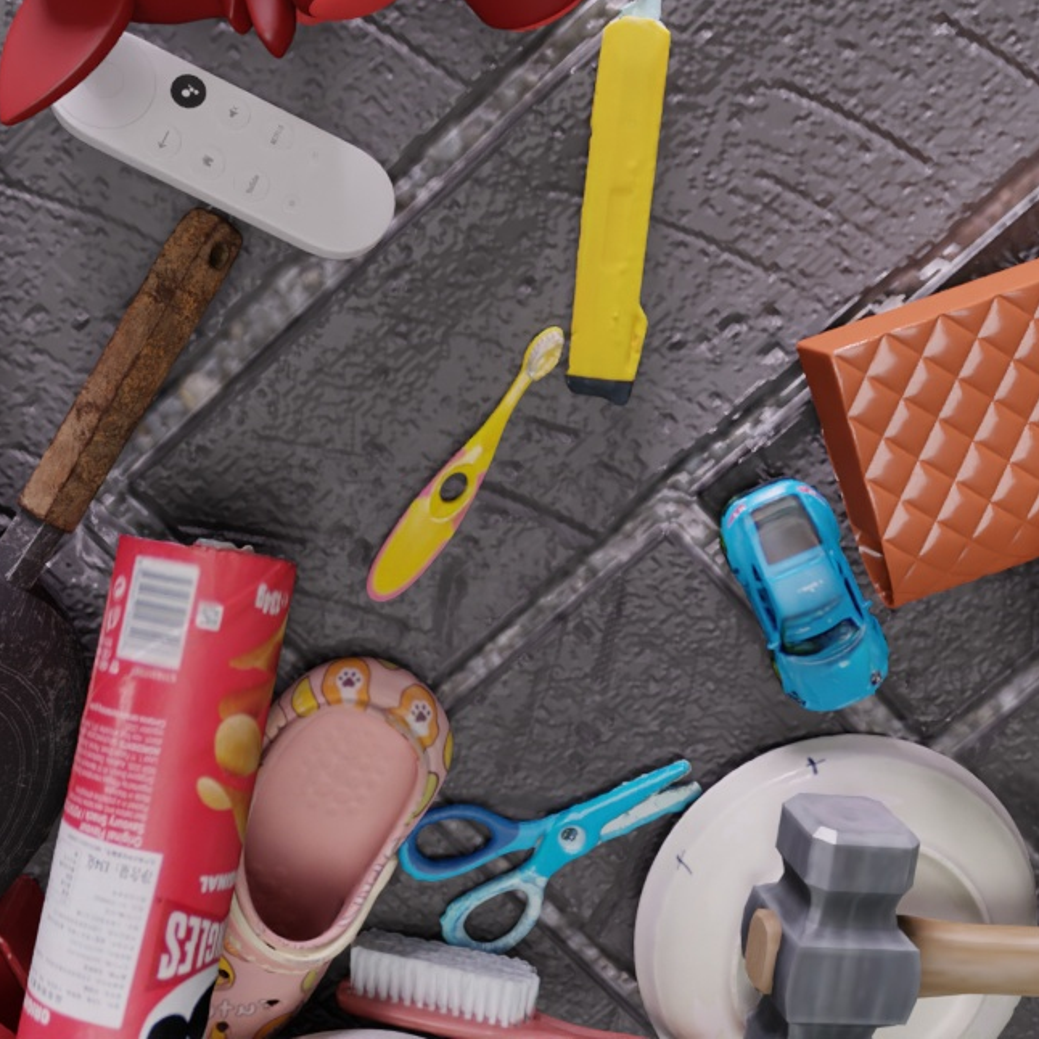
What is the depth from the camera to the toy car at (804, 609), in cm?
60.3
